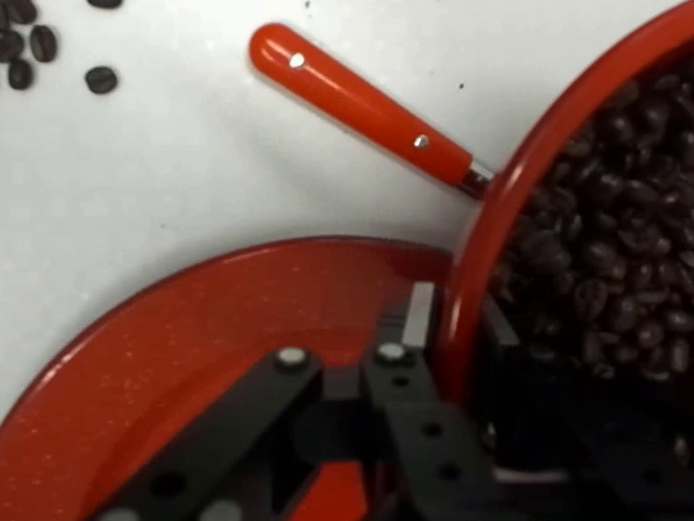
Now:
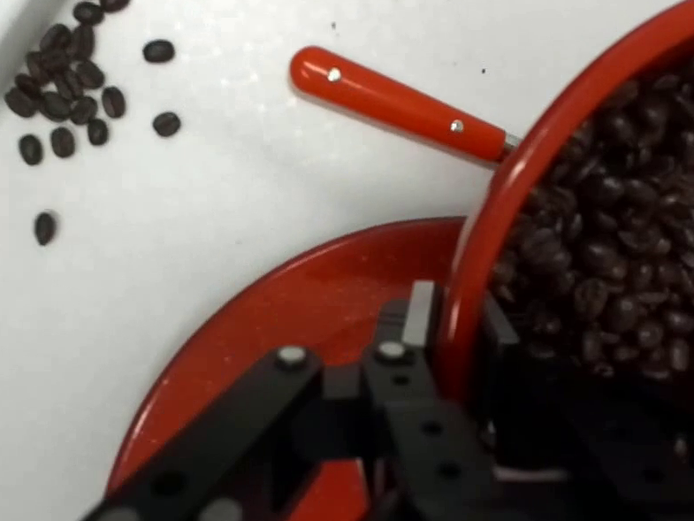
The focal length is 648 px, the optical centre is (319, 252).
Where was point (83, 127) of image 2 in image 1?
[4, 66]
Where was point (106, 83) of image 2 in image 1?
[38, 20]
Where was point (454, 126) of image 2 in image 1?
[419, 141]
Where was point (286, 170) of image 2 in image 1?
[230, 154]
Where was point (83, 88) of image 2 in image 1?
[10, 21]
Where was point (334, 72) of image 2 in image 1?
[298, 58]
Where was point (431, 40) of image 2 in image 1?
[411, 40]
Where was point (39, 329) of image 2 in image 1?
out of view
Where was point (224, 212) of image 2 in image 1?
[154, 189]
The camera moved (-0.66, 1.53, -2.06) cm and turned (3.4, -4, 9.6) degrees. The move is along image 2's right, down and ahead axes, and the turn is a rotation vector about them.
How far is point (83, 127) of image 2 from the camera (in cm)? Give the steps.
In image 1: (4, 66)
Lens distortion: small
With the camera's turn undone = (4, 66) rotated by (-3.4, 4, -9.6) degrees = (40, 161)
Shift in x = 40 - 83 = -43 px
Pixels from centre = 40 - 319 = -279 px
Depth = (focal length × move right - pixels from centre × move ahead) / shift = (648 × (-0.66) - (-279) × (-2.06)) / (-43) = (-427.68 - 574.74) / (-43) = -1002.42 / (-43) = 23.3 cm
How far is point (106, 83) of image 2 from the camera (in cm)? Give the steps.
In image 1: (38, 20)
Lens distortion: small
With the camera's turn undone = (38, 20) rotated by (-3.4, 4, -9.6) degrees = (65, 112)
Shift in x = 65 - 106 = -41 px
Pixels from centre = 65 - 319 = -254 px
Depth = (focal length × move right - pixels from centre × move ahead) / shift = (648 × (-0.66) - (-254) × (-2.06)) / (-41) = (-427.68 - 523.24) / (-41) = -950.92 / (-41) = 23.2 cm
